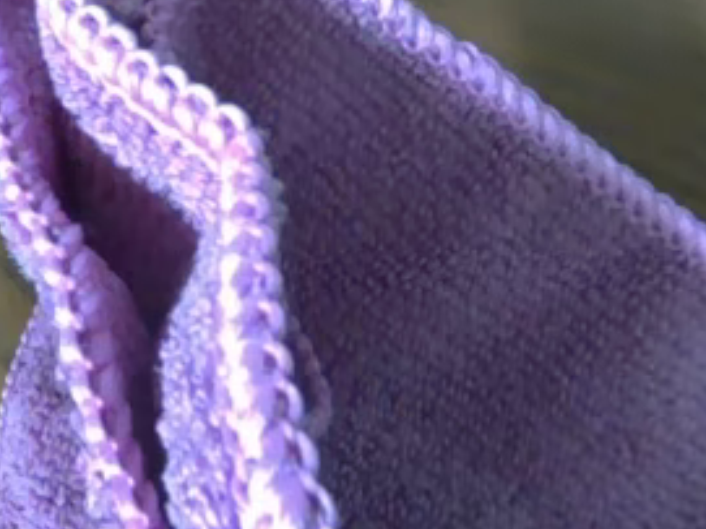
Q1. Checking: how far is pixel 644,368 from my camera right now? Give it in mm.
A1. 141 millimeters.

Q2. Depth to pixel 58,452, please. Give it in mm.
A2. 153 millimeters.

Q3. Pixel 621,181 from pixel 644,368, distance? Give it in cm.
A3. 2.9 centimeters.

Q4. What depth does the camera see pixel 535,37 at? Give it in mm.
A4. 184 millimeters.

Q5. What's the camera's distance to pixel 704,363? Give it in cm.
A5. 14.2 centimeters.

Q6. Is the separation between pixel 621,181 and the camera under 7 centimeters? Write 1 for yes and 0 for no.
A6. 0

